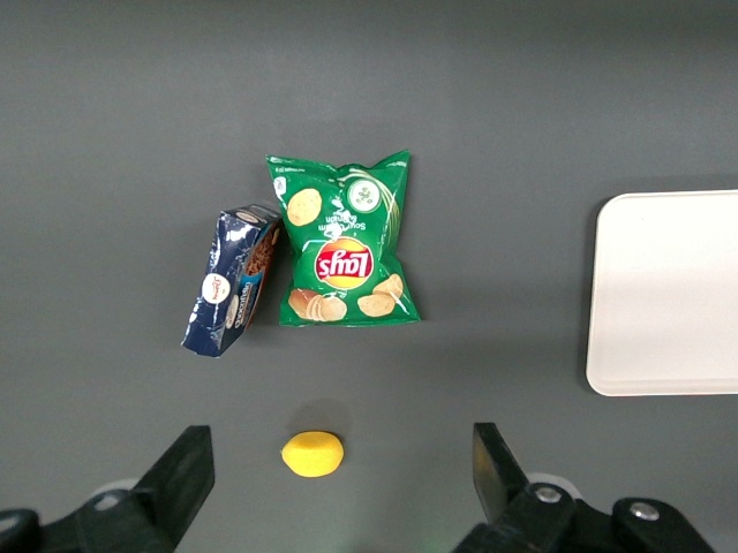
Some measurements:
depth of pixel (548,403) ... 594 mm
the tray at (669,294) to the lemon at (314,455) straight line ... 491 mm
distance between the blue cookie box at (234,294) and the chip bag at (345,241) ... 129 mm
depth margin the lemon at (314,455) over pixel (540,16) ... 90 mm
estimated depth of the chip bag at (345,241) ... 488 mm
the tray at (669,294) camera distance ... 553 mm
sensor-to-blue cookie box at (234,294) distance ... 452 mm
camera range to pixel (691,347) ... 569 mm
